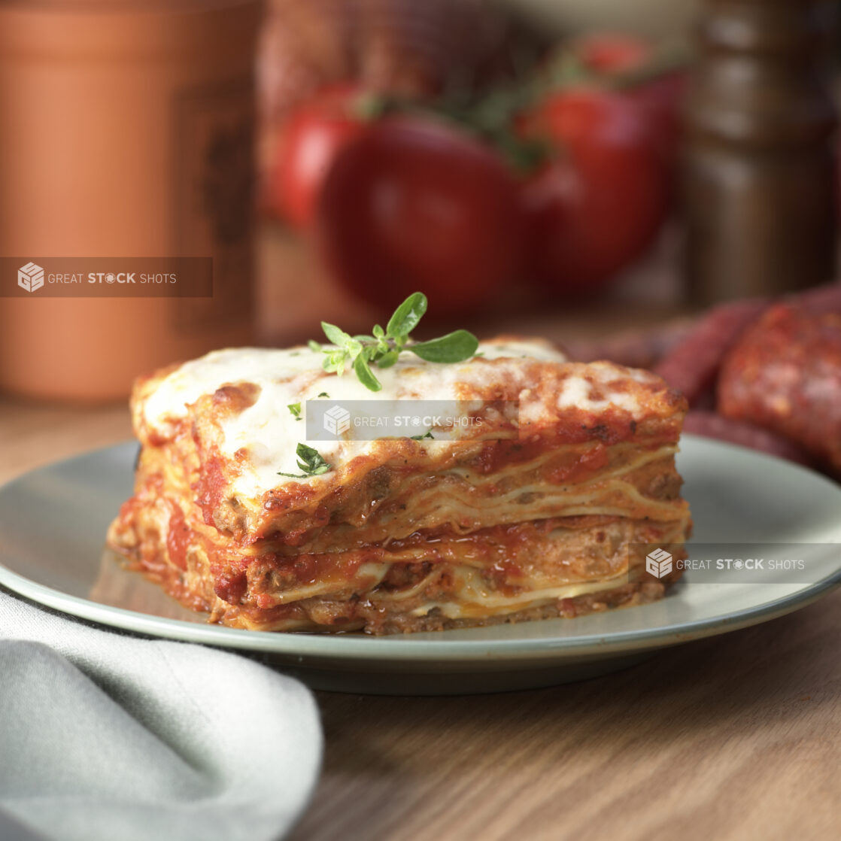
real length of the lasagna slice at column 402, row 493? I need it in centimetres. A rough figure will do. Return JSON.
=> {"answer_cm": 12}
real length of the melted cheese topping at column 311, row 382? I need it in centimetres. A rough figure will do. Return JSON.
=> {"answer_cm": 11}
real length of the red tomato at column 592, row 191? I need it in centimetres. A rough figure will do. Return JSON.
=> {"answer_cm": 8}
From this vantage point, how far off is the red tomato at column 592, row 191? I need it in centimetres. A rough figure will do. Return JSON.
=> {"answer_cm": 80}
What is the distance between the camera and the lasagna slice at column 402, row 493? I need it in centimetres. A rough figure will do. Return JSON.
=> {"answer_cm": 44}
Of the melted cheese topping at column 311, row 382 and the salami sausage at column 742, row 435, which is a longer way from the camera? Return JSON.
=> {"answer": "salami sausage"}
